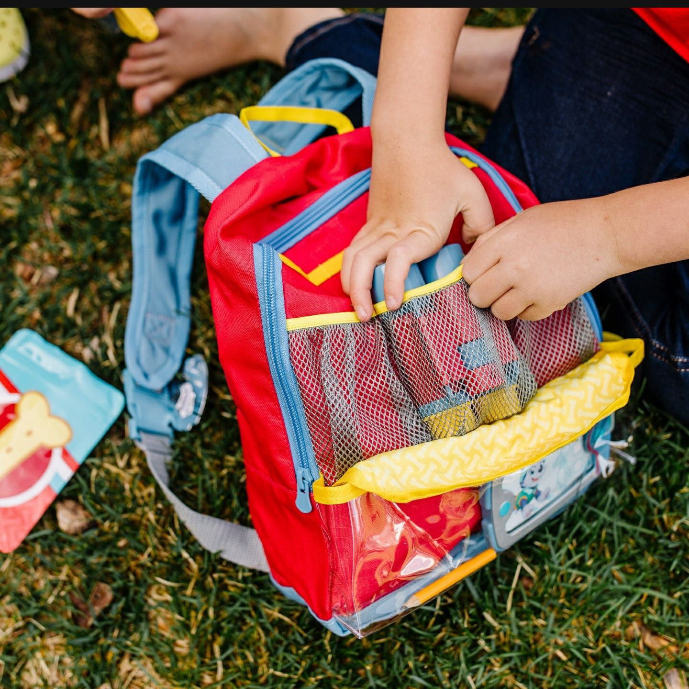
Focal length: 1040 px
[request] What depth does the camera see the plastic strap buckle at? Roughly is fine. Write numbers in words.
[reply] Seventy-five centimetres
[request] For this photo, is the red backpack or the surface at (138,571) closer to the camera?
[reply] The red backpack
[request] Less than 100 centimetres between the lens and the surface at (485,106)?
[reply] Yes
